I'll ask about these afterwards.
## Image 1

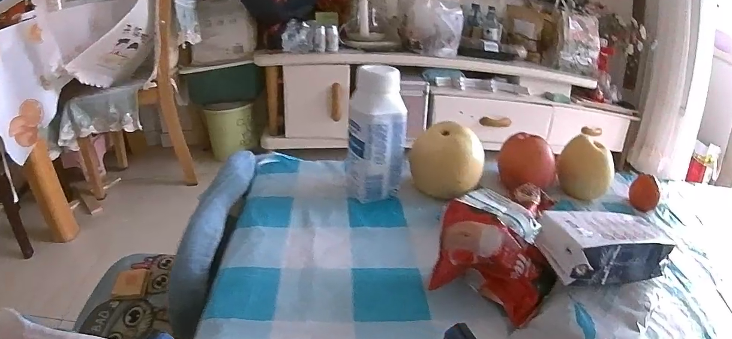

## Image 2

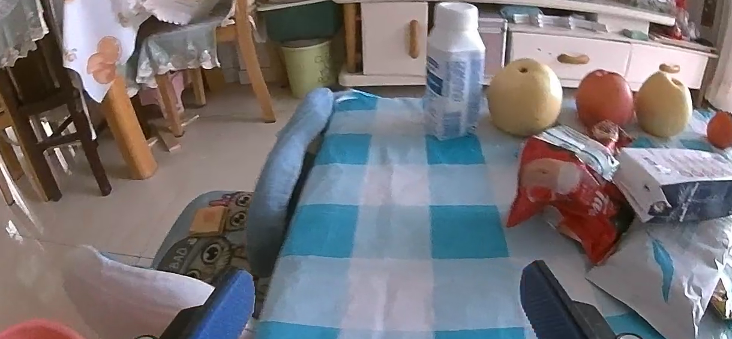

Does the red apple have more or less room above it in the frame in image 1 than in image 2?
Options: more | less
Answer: more
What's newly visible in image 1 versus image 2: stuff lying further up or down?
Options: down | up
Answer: up
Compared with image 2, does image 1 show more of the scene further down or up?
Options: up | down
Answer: up
